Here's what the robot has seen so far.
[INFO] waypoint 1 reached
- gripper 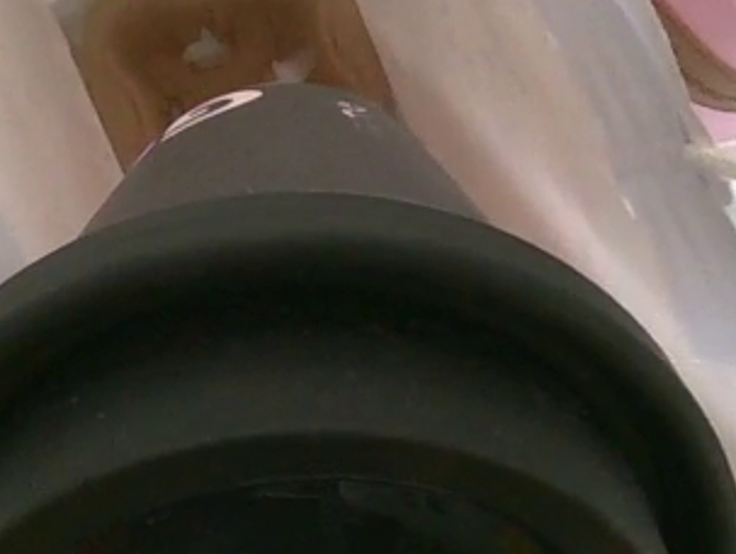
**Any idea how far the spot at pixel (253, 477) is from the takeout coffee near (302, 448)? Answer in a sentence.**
The spot at pixel (253, 477) and the takeout coffee near (302, 448) sit about 0.4 centimeters from each other.

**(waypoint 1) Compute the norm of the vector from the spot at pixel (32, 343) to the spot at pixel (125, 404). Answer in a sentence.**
The spot at pixel (125, 404) lies at a distance from the spot at pixel (32, 343) of about 1.1 centimeters.

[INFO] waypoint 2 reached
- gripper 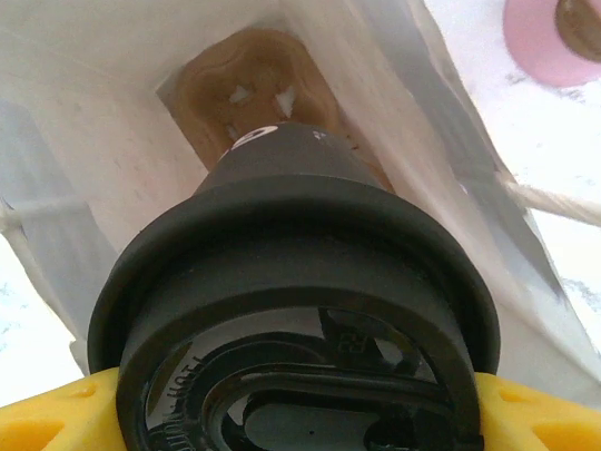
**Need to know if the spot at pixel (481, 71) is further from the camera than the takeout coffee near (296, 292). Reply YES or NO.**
YES

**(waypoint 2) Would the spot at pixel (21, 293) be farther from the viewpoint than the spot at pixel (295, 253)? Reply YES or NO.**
YES

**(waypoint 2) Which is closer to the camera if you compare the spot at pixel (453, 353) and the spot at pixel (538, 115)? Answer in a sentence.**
Between the spot at pixel (538, 115) and the spot at pixel (453, 353), the nearer to the camera turns out to be the spot at pixel (453, 353).

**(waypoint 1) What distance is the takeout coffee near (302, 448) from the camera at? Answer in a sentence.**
From where the picture was taken, the takeout coffee near (302, 448) is about 6.7 centimeters away.

